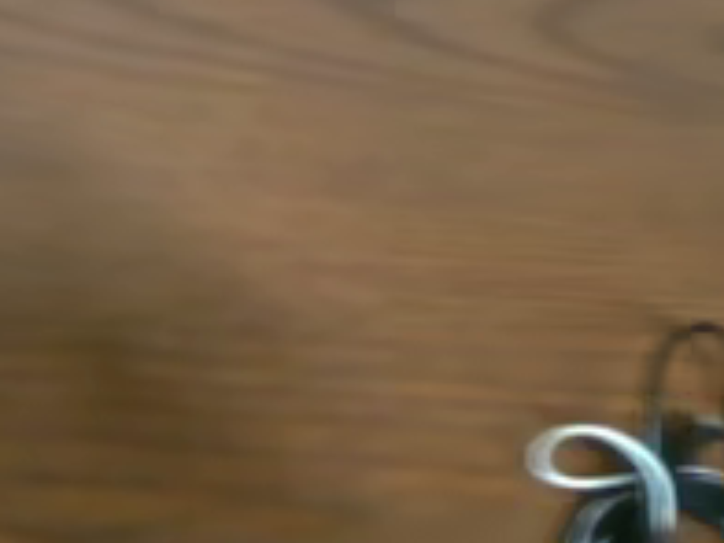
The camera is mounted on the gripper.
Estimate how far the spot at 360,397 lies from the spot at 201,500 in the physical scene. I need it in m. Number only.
0.067
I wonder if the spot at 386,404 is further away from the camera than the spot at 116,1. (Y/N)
N
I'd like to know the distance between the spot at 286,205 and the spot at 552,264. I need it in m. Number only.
0.109
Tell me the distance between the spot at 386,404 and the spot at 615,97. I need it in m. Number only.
0.203
